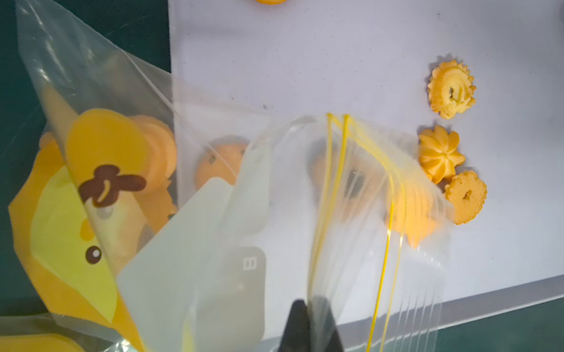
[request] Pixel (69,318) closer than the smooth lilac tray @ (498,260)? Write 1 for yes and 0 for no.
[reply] 1
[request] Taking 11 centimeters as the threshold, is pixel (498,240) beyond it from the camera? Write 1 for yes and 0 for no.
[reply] 1
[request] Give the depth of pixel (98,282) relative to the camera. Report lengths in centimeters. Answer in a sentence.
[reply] Pixel (98,282) is at a depth of 18.7 centimeters.
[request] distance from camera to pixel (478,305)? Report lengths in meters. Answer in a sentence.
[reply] From where the picture was taken, pixel (478,305) is about 0.266 meters away.
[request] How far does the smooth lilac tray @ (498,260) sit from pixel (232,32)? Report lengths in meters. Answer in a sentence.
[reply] The straight-line distance between pixel (232,32) and the smooth lilac tray @ (498,260) is 0.270 meters.
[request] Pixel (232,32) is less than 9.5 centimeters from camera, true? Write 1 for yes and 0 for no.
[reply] 0
